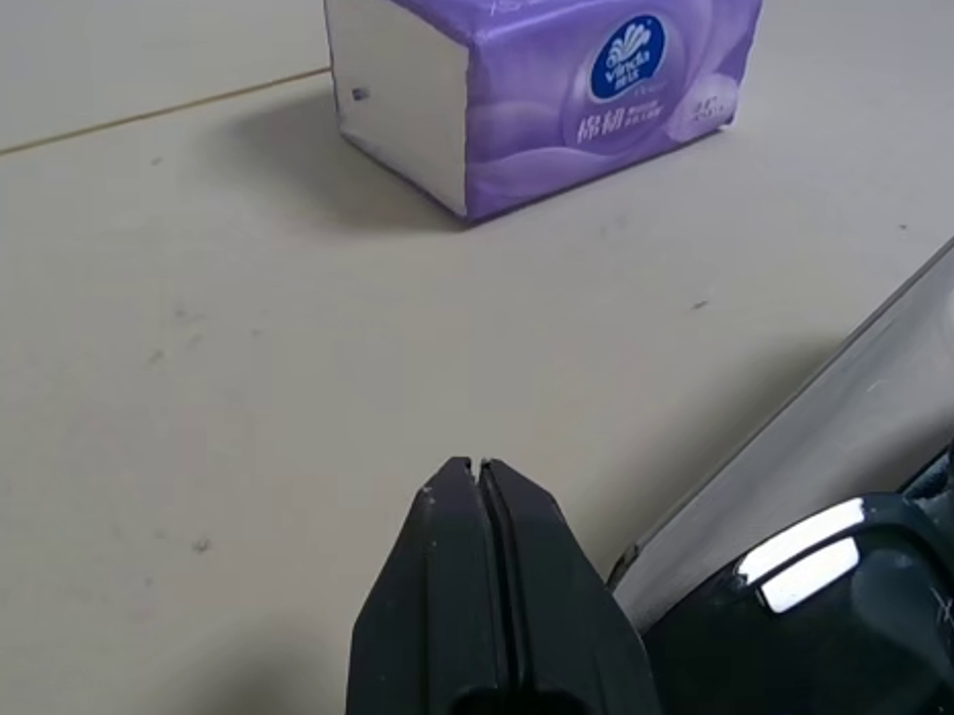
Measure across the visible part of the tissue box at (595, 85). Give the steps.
Physical span: about 14.6 cm
Endpoints: (334, 85), (740, 85)
Span in pixels = 740 - 334 = 406 px
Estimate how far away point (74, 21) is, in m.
0.428
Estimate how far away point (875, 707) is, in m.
0.127
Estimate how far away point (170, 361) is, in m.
0.230
